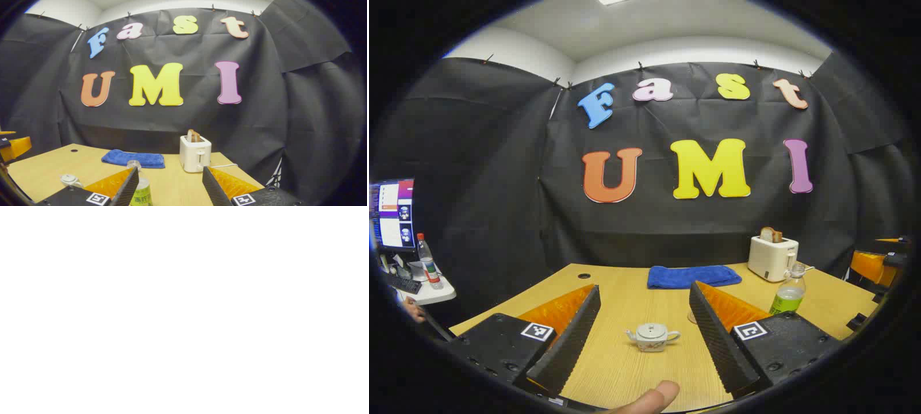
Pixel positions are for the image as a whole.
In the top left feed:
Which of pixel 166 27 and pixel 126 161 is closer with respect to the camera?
pixel 126 161

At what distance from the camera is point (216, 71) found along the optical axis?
789mm

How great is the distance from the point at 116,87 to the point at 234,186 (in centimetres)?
93.6

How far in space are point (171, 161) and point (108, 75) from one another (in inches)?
32.65

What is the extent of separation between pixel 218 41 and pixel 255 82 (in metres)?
0.417

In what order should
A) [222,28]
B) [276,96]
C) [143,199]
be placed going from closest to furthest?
1. [143,199]
2. [276,96]
3. [222,28]

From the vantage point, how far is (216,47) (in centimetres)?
82.2

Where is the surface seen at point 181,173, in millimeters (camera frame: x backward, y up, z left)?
(-503, -360, 5)

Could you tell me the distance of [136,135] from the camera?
763 millimetres

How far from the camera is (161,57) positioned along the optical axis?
0.858 m

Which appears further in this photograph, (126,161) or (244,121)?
(244,121)

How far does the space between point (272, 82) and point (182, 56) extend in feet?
2.163

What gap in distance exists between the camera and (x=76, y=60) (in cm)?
88.1

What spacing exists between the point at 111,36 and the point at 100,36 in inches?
5.98

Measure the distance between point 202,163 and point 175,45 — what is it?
0.879 m

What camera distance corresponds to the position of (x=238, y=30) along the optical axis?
2.702ft

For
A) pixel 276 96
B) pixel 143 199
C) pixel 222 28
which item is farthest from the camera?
pixel 222 28

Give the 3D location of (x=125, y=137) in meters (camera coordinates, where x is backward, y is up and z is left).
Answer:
(-0.763, -0.259, 0.381)

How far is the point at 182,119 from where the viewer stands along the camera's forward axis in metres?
0.775

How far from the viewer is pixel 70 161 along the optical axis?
1.407 feet

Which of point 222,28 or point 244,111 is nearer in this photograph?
point 244,111

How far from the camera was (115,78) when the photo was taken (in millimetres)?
849

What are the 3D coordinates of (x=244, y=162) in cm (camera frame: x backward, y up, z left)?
(-70.7, -43.9, -41.8)
